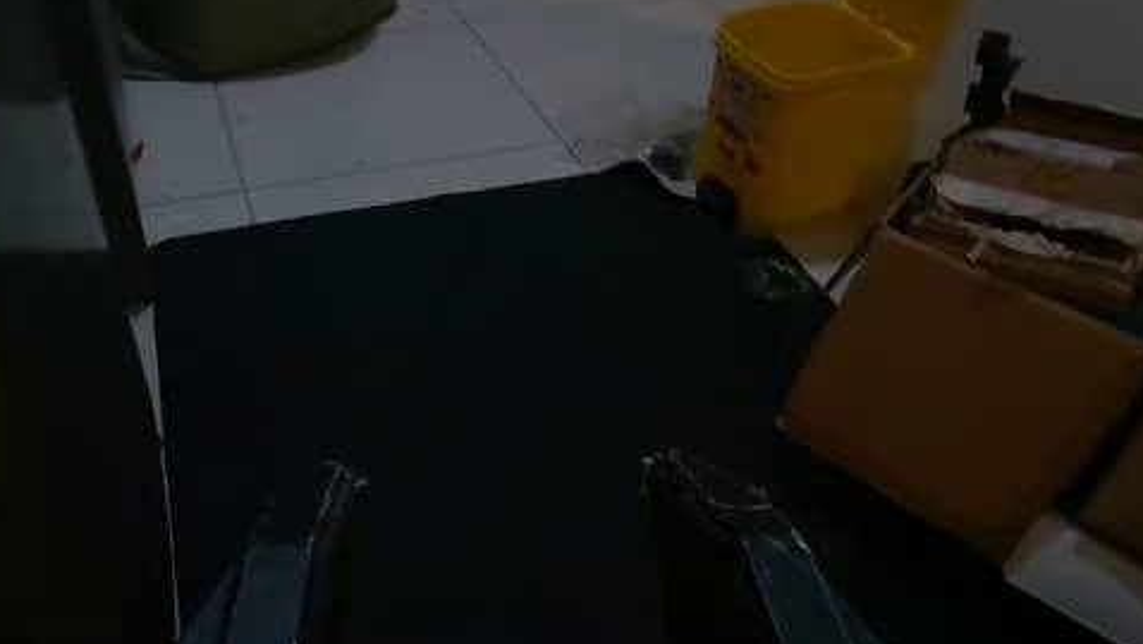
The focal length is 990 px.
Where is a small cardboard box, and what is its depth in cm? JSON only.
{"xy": [950, 386], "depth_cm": 91.9}
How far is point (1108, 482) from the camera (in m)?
0.859
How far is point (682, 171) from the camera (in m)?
1.523
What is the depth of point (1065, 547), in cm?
88.3
